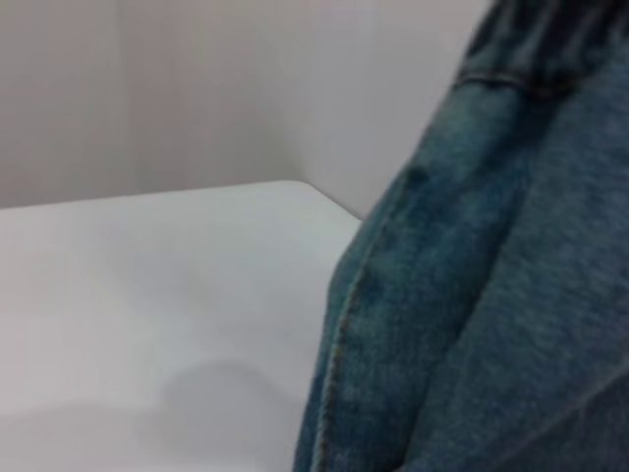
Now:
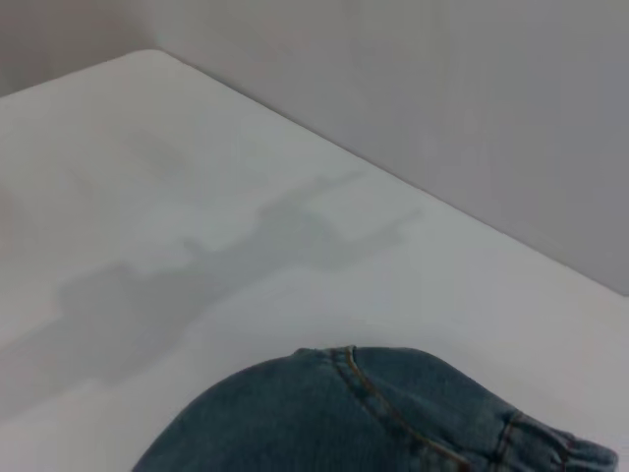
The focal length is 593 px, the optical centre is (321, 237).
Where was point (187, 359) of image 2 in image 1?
out of view
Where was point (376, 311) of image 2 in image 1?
out of view
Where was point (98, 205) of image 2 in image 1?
[245, 307]
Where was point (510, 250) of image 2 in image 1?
out of view
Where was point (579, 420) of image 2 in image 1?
out of view
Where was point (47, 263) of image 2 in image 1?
[192, 351]
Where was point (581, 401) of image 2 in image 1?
out of view
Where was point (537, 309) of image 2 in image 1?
out of view
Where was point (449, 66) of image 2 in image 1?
out of view
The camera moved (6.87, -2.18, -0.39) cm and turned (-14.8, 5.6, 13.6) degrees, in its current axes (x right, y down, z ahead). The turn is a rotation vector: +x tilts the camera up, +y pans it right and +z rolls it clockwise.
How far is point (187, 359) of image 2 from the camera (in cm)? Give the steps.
Same point in image 1: out of view, so can't triangulate
Depth by eye ≈ 34.2 cm
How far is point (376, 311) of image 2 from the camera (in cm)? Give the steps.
Same point in image 1: out of view, so can't triangulate
Depth by eye ≈ 36.0 cm
